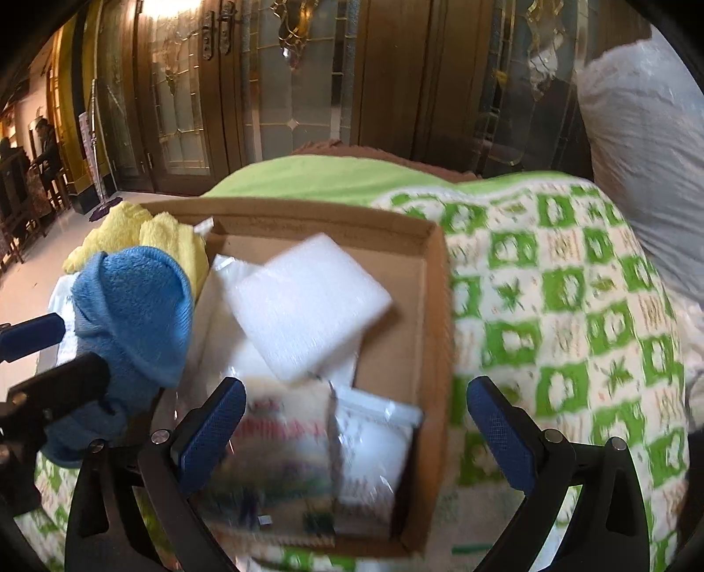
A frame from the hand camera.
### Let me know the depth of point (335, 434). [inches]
About 5 inches.

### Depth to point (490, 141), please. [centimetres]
About 66 centimetres from the camera.

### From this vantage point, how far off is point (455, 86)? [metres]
0.58 metres or so.

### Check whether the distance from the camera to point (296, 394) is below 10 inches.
Yes.

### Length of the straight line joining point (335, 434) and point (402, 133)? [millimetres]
They're about 916 millimetres apart.

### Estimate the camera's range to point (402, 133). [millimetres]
That's 770 millimetres.

